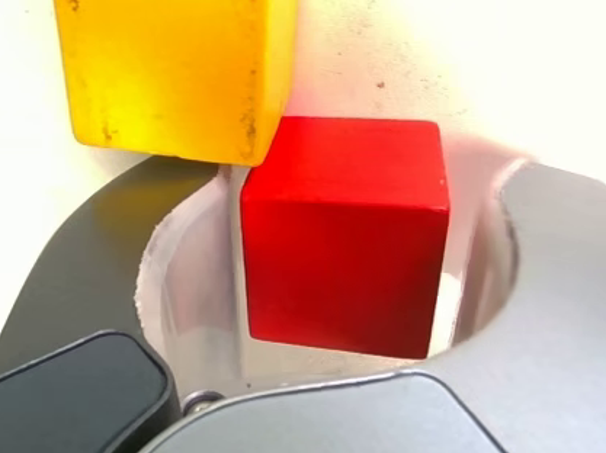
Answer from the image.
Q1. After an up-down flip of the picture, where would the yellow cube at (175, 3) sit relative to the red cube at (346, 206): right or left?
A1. left

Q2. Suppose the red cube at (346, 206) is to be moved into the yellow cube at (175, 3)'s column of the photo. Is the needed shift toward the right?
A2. no

